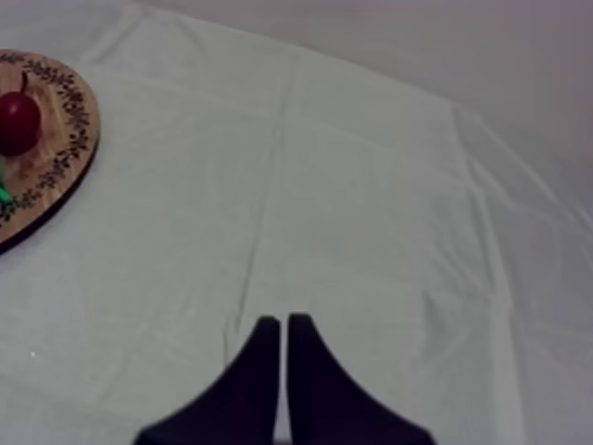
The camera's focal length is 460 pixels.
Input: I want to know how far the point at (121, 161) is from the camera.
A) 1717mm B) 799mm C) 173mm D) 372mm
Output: D
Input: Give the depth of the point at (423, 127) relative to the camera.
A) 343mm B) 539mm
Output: B
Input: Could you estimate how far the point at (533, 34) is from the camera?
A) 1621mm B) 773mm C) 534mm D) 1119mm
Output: C
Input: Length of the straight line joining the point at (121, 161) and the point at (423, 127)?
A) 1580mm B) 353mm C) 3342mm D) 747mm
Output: B
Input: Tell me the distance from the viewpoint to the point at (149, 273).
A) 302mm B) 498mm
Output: A
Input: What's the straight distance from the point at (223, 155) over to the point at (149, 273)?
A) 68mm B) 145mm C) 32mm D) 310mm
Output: B
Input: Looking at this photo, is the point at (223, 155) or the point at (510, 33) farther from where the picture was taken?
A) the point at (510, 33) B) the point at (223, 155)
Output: A
